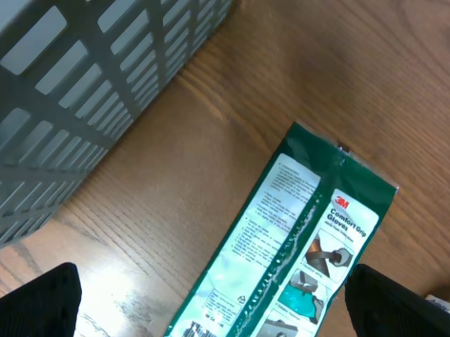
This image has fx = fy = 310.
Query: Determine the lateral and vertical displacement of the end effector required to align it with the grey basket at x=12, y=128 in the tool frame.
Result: 3.2 in left, 1.3 in up
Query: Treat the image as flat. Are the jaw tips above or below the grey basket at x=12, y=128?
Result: Below
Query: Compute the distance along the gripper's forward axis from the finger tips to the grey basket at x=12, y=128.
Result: Approx. 2.0 in
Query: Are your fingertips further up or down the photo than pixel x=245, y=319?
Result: Up
